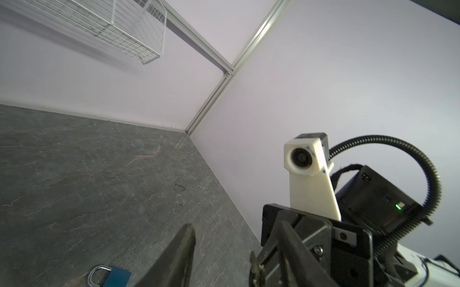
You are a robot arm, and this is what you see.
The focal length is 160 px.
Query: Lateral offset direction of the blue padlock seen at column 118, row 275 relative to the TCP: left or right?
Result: left
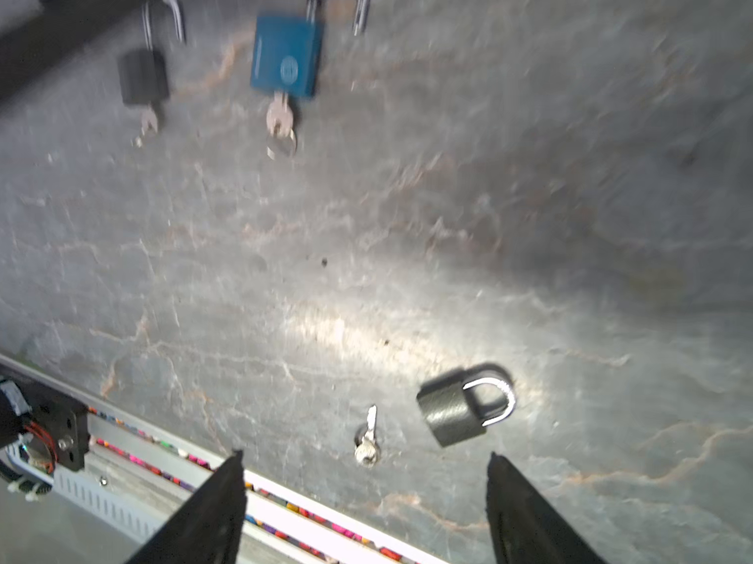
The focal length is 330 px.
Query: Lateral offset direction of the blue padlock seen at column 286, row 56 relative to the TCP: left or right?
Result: left
